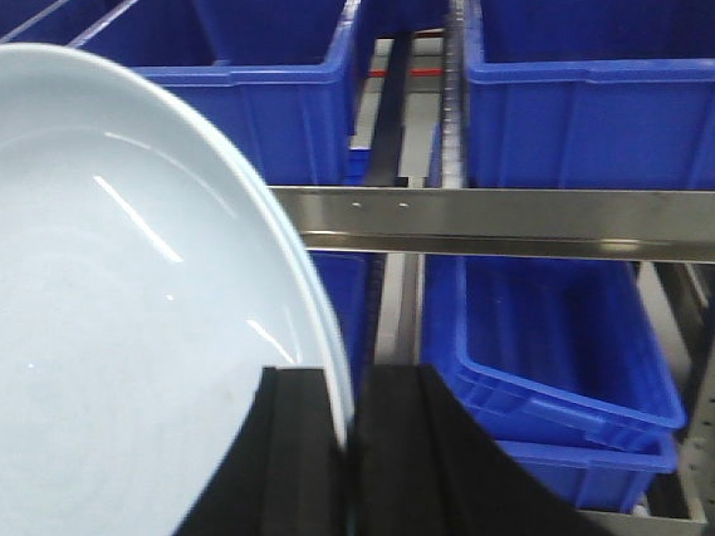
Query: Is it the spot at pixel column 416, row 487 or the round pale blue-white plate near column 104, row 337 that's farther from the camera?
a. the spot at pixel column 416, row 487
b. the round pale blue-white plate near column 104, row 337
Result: b. the round pale blue-white plate near column 104, row 337
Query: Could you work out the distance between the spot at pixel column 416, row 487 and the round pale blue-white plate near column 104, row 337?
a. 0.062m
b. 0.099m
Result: b. 0.099m
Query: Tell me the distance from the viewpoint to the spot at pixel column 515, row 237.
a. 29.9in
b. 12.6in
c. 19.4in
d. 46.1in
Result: a. 29.9in
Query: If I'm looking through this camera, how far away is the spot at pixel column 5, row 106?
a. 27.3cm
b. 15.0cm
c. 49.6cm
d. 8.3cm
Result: b. 15.0cm
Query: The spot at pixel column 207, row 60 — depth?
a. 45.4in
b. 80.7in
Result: a. 45.4in
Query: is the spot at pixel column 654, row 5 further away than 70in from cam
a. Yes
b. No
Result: b. No
